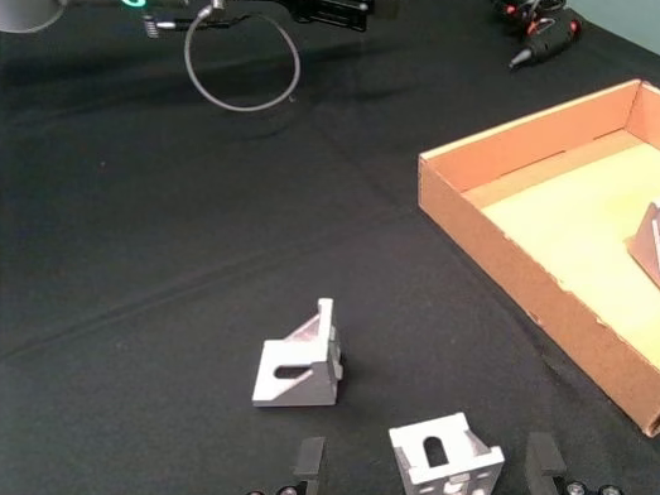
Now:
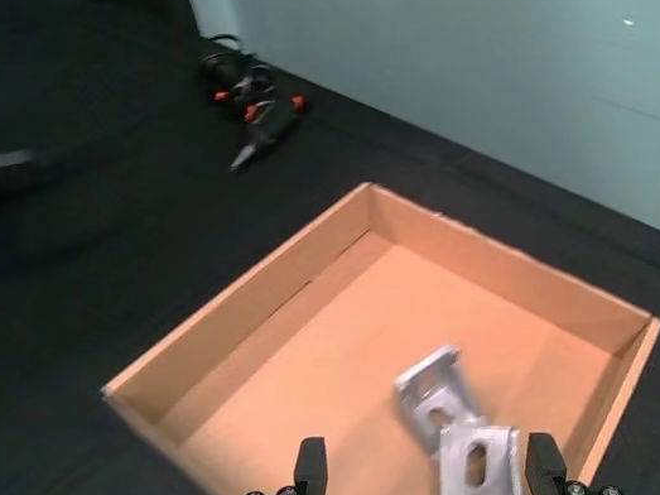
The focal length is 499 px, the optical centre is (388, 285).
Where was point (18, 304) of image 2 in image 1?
[341, 120]
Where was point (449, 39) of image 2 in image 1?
out of view
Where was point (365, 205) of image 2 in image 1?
[630, 99]
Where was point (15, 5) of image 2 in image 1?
out of view
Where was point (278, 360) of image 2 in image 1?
[531, 193]
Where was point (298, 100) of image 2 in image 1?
[574, 25]
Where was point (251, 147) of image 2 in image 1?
[529, 51]
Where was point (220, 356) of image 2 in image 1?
[487, 178]
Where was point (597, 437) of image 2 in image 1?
out of view
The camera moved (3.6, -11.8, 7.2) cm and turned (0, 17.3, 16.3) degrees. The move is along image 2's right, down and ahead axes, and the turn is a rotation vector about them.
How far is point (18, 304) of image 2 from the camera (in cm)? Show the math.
In image 1: (341, 120)
Lens distortion: small
Corrected for the turn = (341, 120) rotated by (0, -17.3, -16.3) degrees = (131, 149)
Parallax in y = 149 - 304 = -155 px
Pixels from centre = 149 - 285 = -136 px
Depth = (focal length × move down - pixels from centre × move ahead) / parallax = (499 × (-11.8) - (-136) × 7.2) / (-155) = (-5888.2 - (-979.2)) / (-155) = -4909 / (-155) = 31.7 cm
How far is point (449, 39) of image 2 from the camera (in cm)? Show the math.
In image 1: out of view, so can't triangulate
Depth ≈ 69.6 cm
